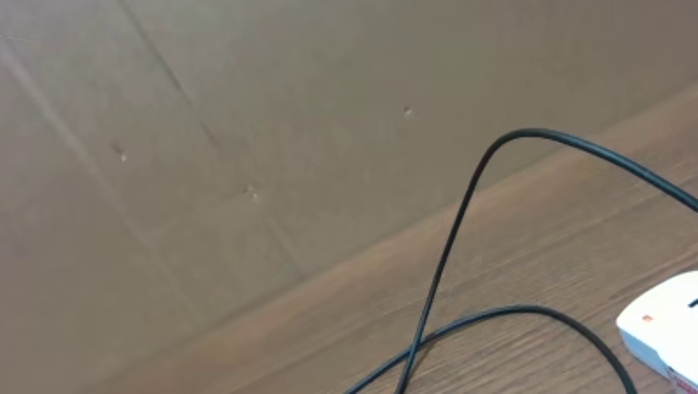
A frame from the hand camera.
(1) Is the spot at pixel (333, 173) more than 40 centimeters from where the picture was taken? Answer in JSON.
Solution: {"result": true}
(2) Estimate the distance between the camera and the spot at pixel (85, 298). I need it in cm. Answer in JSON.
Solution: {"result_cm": 68.7}
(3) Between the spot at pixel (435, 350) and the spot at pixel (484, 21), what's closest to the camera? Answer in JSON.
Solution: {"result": "spot at pixel (435, 350)"}
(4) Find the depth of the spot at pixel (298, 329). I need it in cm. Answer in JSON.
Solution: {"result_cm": 56.2}
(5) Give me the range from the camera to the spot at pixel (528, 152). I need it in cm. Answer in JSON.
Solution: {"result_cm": 59.9}
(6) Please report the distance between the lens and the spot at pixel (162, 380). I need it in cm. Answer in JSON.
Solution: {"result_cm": 62.6}
